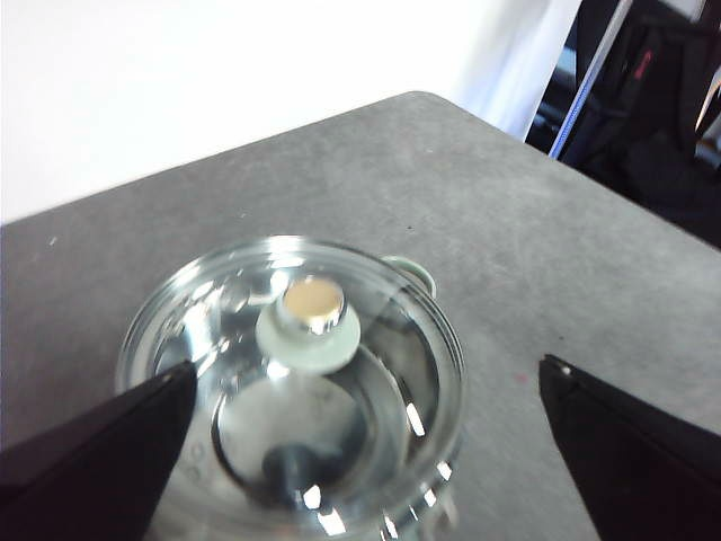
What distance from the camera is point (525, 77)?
1455 millimetres

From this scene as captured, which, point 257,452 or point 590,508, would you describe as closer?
point 590,508

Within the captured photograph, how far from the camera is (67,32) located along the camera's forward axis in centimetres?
52.6

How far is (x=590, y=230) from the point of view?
783 mm

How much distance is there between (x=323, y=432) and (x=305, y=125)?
595 millimetres

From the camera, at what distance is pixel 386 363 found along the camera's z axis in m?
0.47

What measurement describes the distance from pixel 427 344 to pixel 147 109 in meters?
0.48

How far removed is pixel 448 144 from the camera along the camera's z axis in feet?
3.00

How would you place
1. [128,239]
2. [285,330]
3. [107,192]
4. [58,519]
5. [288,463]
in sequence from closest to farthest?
[58,519] < [285,330] < [288,463] < [128,239] < [107,192]

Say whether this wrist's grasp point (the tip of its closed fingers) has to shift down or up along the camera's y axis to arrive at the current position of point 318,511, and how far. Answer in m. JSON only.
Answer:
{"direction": "down", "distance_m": 0.112}

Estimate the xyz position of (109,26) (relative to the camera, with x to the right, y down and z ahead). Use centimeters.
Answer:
(-27.9, -26.4, 55.4)

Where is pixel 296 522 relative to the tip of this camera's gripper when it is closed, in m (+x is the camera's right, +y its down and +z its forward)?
(-0.040, 0.115, 0.157)

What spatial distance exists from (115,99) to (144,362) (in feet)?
1.31

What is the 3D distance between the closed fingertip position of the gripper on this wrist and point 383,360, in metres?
0.34

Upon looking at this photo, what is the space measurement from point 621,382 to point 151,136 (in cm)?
65.1

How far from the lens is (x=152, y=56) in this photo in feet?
2.01

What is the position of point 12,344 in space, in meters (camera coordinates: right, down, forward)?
(-0.341, 0.070, 0.492)

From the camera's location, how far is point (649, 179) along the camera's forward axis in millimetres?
1435

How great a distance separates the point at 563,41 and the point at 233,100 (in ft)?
3.81

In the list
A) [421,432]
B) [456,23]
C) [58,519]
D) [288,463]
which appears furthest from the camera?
[456,23]

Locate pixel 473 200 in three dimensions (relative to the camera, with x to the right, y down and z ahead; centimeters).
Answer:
(16.3, -11.1, 79.6)

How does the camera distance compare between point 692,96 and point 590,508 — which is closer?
point 590,508

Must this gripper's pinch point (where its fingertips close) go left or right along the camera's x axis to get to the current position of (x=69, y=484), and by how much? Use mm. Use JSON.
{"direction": "left", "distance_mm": 48}

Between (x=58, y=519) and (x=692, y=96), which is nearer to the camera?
(x=58, y=519)

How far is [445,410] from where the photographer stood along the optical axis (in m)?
0.36

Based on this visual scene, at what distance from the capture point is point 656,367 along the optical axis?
1.966 ft

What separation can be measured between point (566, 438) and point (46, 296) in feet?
1.86
